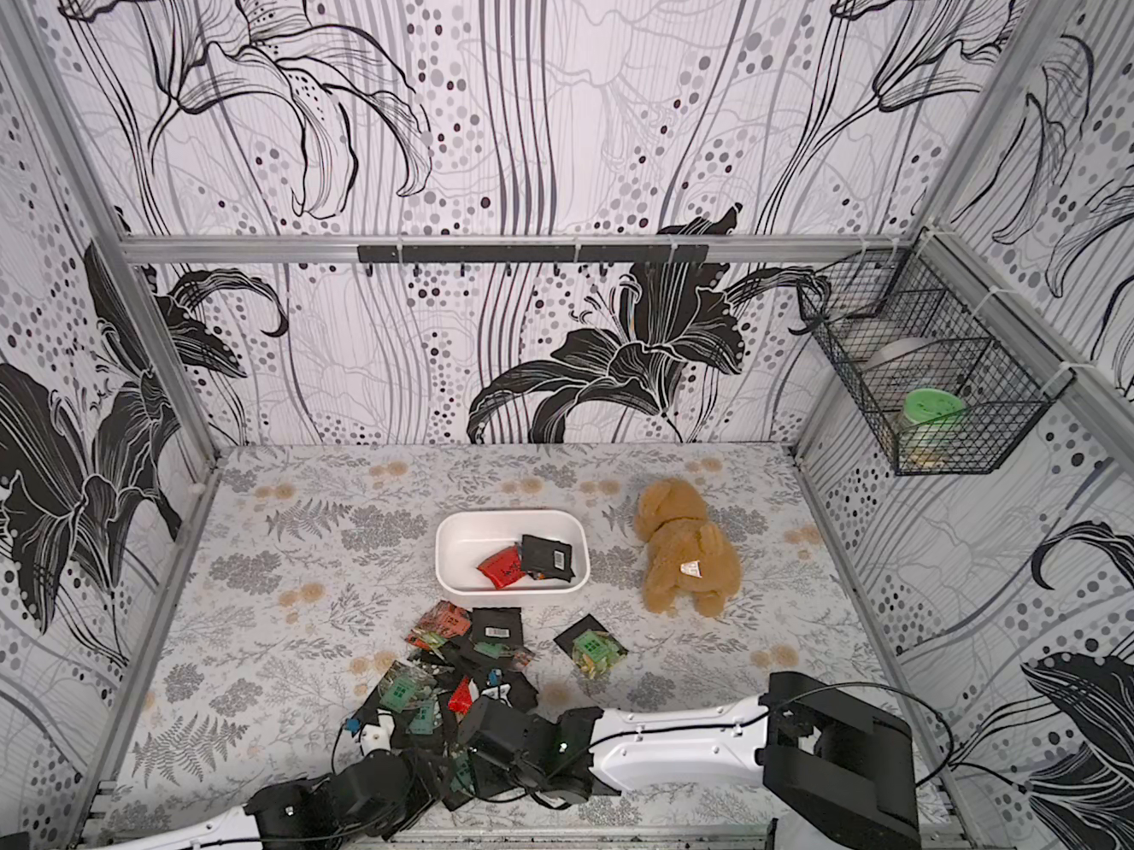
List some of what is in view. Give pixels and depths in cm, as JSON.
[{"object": "green tea bag", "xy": [407, 688], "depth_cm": 91.7}, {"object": "brown teddy bear", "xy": [684, 553], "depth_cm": 91.7}, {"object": "green lid cup", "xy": [929, 424], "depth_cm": 72.9}, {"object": "black bar on rail", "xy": [655, 255], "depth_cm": 92.1}, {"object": "black wire basket", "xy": [947, 380], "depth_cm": 91.3}, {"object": "red black tea bag", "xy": [443, 622], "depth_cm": 96.8}]
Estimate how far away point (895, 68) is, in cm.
78.3
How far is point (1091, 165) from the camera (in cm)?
69.4
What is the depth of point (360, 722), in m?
0.787
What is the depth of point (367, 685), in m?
0.931
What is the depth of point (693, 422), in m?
1.234
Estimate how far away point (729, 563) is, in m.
0.925
